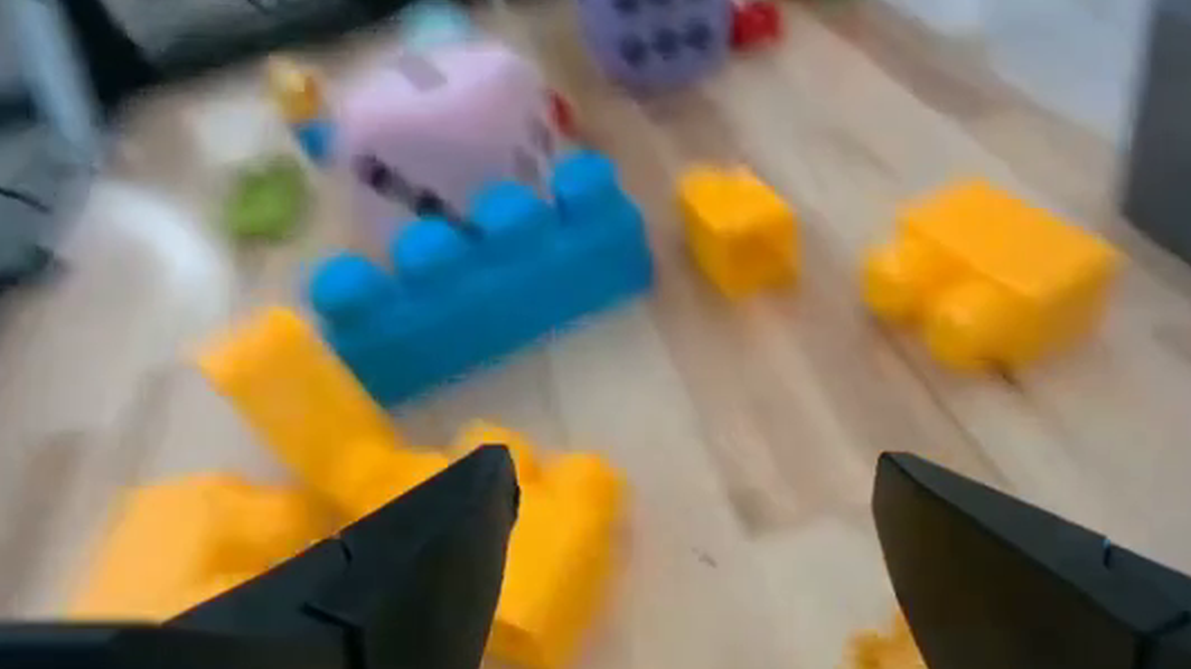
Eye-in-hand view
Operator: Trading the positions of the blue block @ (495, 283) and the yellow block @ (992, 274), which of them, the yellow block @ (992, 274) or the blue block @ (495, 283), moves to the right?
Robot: the blue block
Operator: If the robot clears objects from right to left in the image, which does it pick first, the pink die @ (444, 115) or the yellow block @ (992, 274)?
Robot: the yellow block
